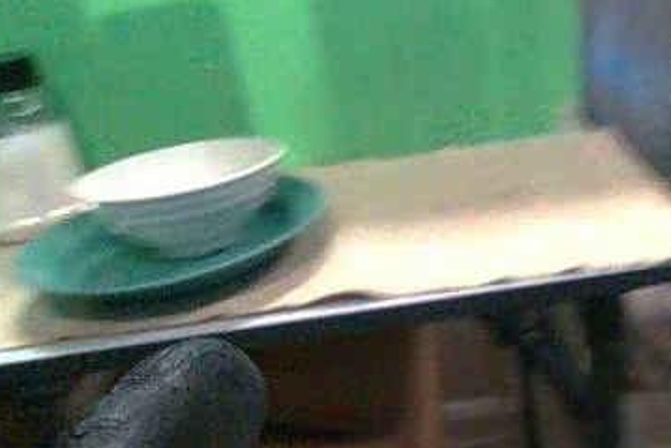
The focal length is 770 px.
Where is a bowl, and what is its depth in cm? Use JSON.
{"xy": [177, 201], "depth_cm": 49.5}
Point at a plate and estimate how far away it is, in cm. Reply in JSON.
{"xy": [77, 259], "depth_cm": 54.8}
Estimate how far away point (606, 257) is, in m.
0.476
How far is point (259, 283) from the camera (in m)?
0.493
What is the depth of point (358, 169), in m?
0.702
